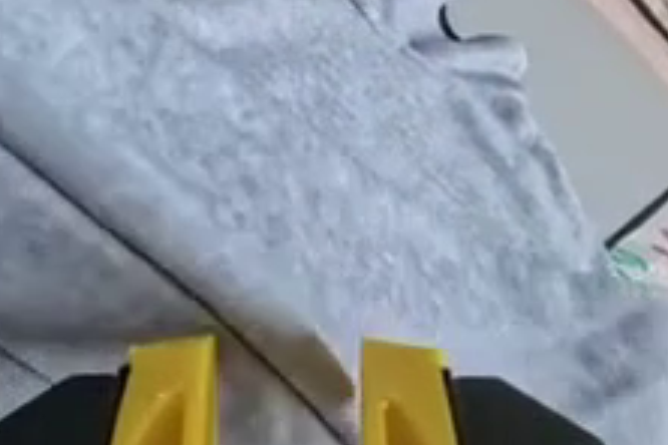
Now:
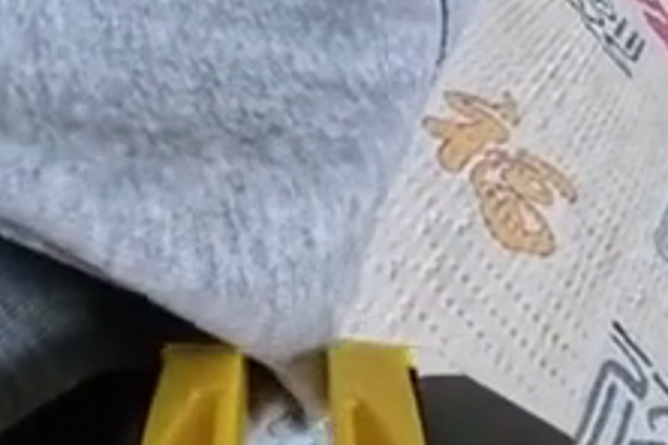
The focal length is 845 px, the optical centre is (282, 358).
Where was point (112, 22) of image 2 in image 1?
out of view
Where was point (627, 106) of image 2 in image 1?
out of view
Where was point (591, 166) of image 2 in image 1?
out of view
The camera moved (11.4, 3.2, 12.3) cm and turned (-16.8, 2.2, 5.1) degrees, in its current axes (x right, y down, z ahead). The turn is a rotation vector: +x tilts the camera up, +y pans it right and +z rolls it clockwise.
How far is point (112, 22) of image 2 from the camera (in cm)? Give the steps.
Match in image 1: out of view, so can't triangulate
Depth by eye ≈ 24.7 cm
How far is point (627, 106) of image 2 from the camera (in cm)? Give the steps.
Match in image 1: out of view, so can't triangulate
Depth by eye ≈ 51.6 cm
